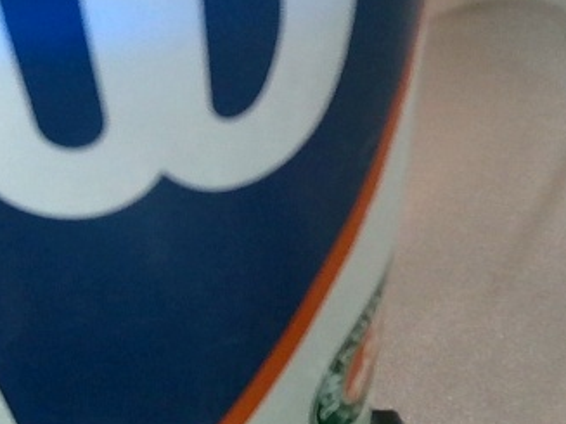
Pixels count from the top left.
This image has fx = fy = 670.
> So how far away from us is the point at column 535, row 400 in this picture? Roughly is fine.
22 centimeters
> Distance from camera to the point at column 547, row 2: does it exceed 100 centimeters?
No
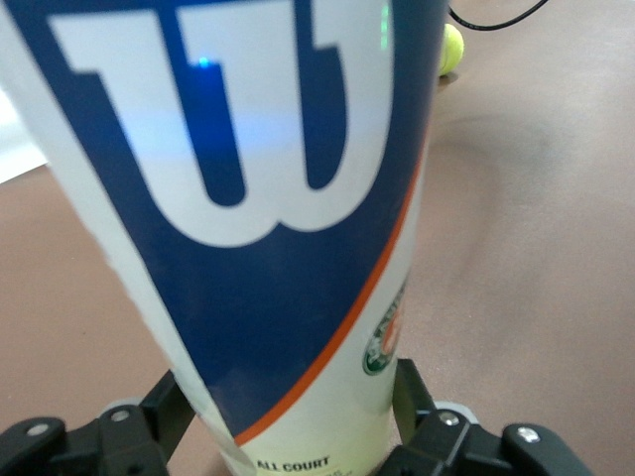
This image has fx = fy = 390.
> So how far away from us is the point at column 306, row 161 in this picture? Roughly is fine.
6 centimeters
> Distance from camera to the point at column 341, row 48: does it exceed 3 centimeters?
Yes
